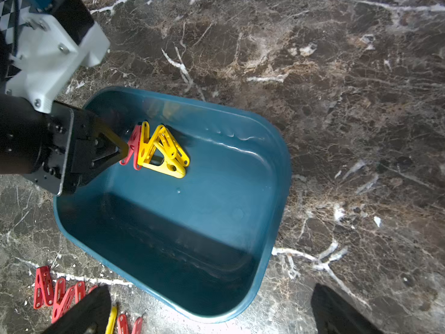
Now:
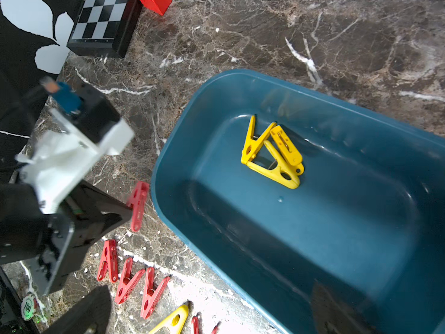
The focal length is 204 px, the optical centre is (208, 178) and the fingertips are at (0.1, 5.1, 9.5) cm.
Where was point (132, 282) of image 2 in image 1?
[64, 300]
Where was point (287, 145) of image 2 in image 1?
[168, 142]
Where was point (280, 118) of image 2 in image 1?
[164, 121]
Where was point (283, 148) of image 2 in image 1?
[166, 145]
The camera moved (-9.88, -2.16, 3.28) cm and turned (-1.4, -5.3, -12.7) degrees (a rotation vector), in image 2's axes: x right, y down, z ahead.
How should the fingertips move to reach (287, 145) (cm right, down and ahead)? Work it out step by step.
Match in image 1: (168, 142)
Lens distortion: small
With the camera's turn undone = (168, 142) rotated by (1.4, 5.3, 12.7) degrees = (196, 132)
Parallax in x = 196 - 287 = -91 px
Pixels from centre = 196 - 208 = -12 px
Depth = (focal length * move right - pixels from centre * move ahead) / parallax = (204 * (-9.88) - (-12) * 3.28) / (-91) = (-2015.52 - (-39.36)) / (-91) = -1976.16 / (-91) = 21.7 cm
Right of the camera ~ 8.5 cm
Down from the camera ~ -3.3 cm
Offset = (right, down, depth) - fingertips = (8.5, -3.3, 21.7) - (0.1, 5.1, 9.5) = (8.4, -8.4, 12.2) cm
Between the fingers? no
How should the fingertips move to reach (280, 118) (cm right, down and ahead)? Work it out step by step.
Match in image 1: (164, 121)
Lens distortion: small
With the camera's turn undone = (164, 121) rotated by (1.4, 5.3, 12.7) degrees = (197, 110)
Parallax in x = 197 - 280 = -83 px
Pixels from centre = 197 - 208 = -11 px
Depth = (focal length * move right - pixels from centre * move ahead) / parallax = (204 * (-9.88) - (-11) * 3.28) / (-83) = (-2015.52 - (-36.08)) / (-83) = -1979.44 / (-83) = 23.8 cm
Right of the camera ~ 8.4 cm
Down from the camera ~ -6.5 cm
Offset = (right, down, depth) - fingertips = (8.4, -6.5, 23.8) - (0.1, 5.1, 9.5) = (8.3, -11.6, 14.3) cm
Between the fingers? no
